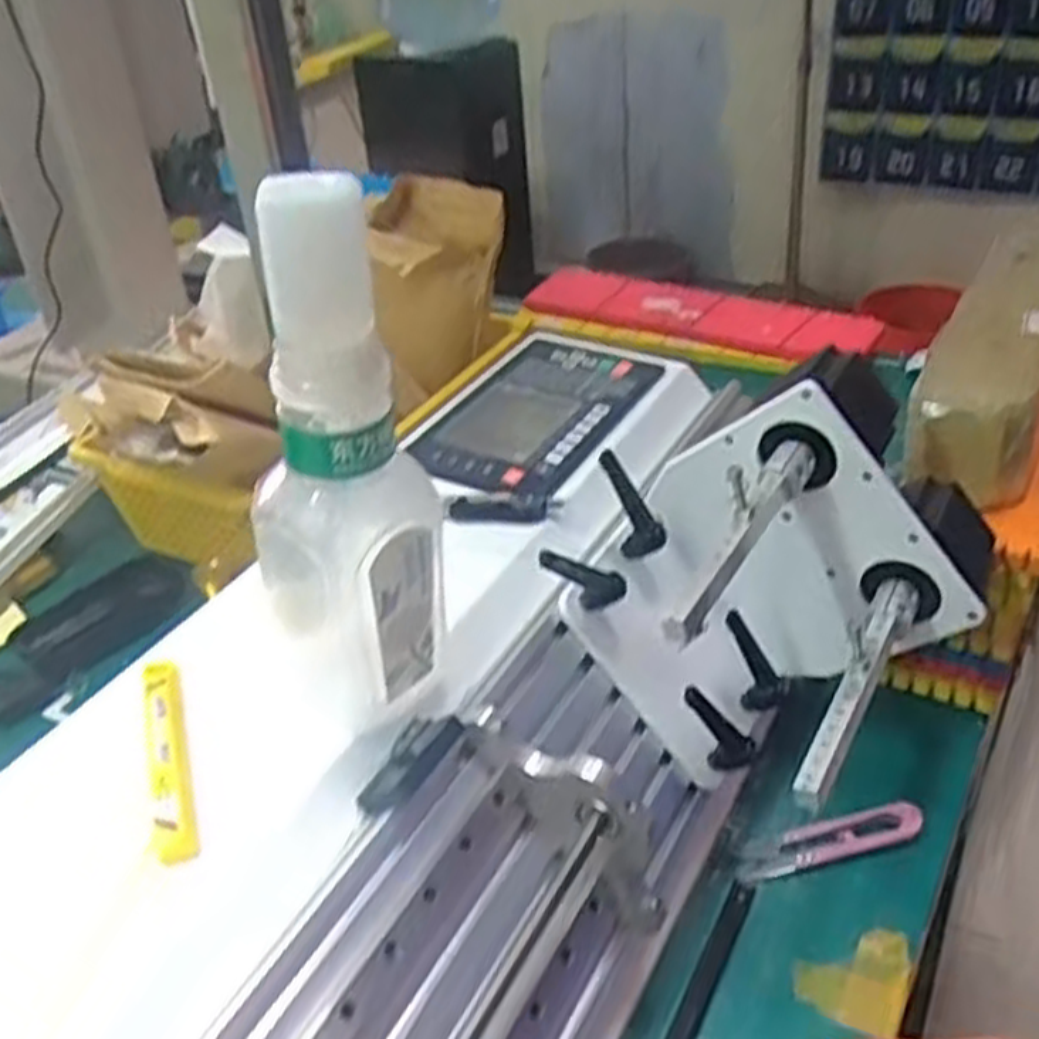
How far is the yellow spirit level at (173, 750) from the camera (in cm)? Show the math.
Edge pixels: (154, 661), (177, 863)
True span ≈ 7.9 cm
Span in the image = √((177 - 154)² + (863 - 661)²) = 203 px
Focal length ≈ 1060 px
Depth = focal length × true span / span in the image = 1060 × 7.9 / 203 = 41.3 cm
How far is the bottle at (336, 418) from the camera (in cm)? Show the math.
Edge pixels: (339, 172), (357, 734)
True span ≈ 20.3 cm
Span in the image = √((357 - 339)² + (734 - 172)²) = 562 px
Depth = focal length × true span / span in the image = 1060 × 20.3 / 562 = 38.3 cm
